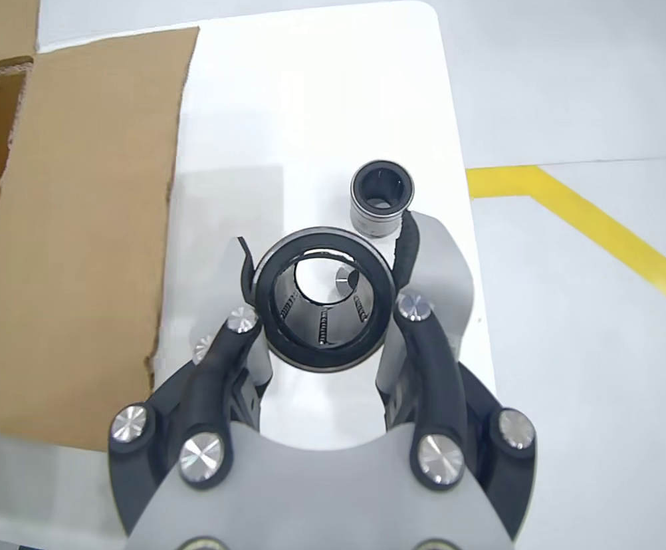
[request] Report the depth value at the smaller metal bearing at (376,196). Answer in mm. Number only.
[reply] 273
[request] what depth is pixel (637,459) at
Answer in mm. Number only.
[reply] 781
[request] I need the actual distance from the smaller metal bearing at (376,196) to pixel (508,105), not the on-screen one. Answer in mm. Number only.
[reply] 1000
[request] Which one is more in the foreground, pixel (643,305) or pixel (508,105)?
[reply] pixel (643,305)
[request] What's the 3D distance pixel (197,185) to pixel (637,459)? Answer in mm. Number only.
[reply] 1180
